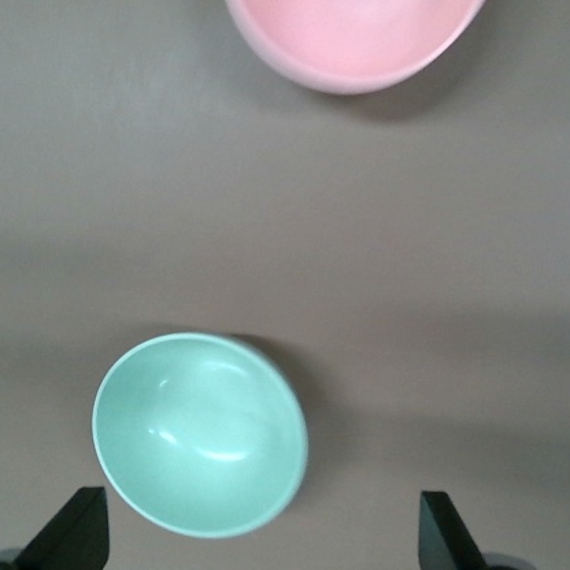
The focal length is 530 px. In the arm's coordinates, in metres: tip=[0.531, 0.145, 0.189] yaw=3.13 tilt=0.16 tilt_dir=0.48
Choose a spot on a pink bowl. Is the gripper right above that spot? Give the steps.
Pink bowl: pixel (344, 36)
Where the gripper would land: (324, 342)
Offset right in the picture ≈ 0.015 m
Offset up in the picture ≈ 0.185 m
Picture right, in the arm's axes = (cos(yaw), sin(yaw)) = (cos(3.13), sin(3.13)) = (-1.000, 0.012)
Picture up, in the arm's axes = (-sin(yaw), cos(yaw)) = (-0.012, -1.000)
Move = offset right × picture right + offset up × picture up = 0.015 × (-1.000, 0.012) + 0.185 × (-0.012, -1.000) = (-0.017, -0.185) m
Goal = tip + move = (0.531, 0.145) + (-0.017, -0.185) = (0.514, -0.040) m
Distance to move = √((-0.017)² + (-0.185)²) = 0.186 m
Lined up (within 0.02 m)? 0.186 ≥ 0.02, so no
